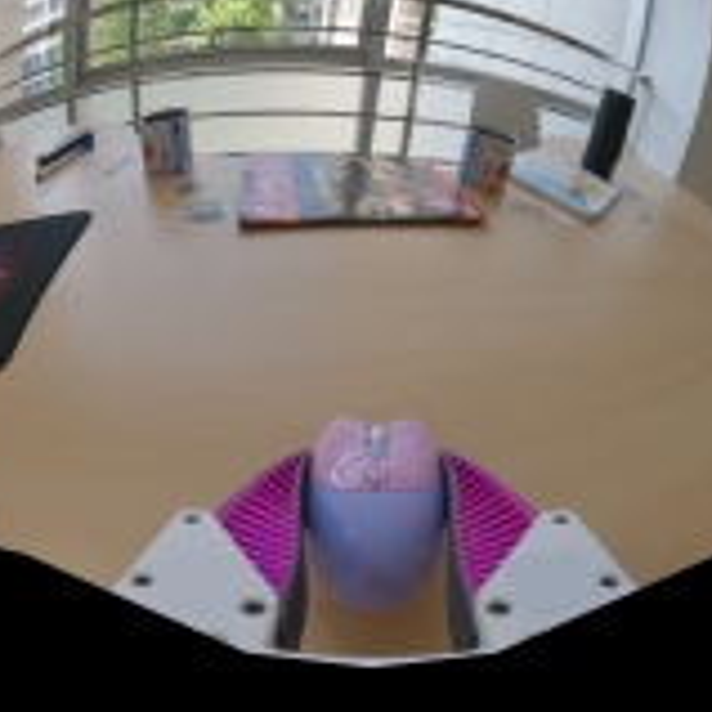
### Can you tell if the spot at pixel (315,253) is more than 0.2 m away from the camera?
yes

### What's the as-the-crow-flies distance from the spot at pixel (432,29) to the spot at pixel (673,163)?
1.45 m

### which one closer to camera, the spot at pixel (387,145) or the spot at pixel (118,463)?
the spot at pixel (118,463)

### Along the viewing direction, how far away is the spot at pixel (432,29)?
1.21 m

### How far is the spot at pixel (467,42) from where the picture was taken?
1.31 m

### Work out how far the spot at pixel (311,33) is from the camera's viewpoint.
1.28 m

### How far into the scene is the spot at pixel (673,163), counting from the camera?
1.36 m

